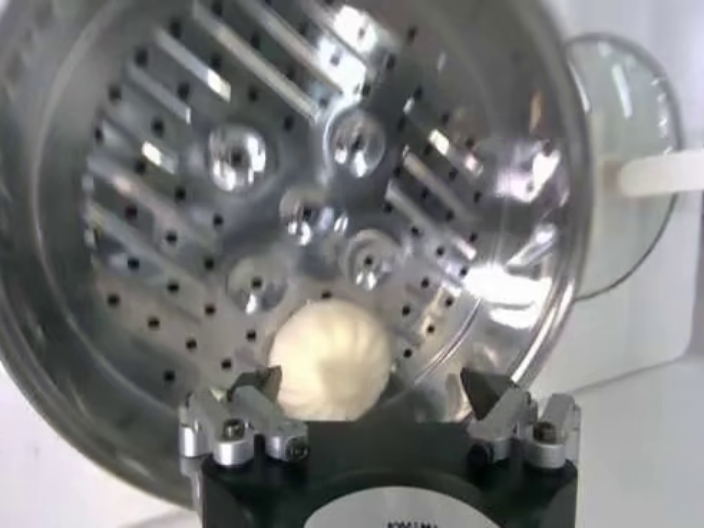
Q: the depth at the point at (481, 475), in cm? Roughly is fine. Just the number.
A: 14
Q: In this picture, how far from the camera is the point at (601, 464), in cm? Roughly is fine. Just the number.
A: 46
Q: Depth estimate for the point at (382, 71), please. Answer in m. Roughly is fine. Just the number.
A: 0.28
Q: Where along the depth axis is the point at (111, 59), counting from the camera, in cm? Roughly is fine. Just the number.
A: 23
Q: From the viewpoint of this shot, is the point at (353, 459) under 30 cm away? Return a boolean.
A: True
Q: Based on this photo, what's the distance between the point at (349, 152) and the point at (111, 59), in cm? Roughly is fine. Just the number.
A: 13
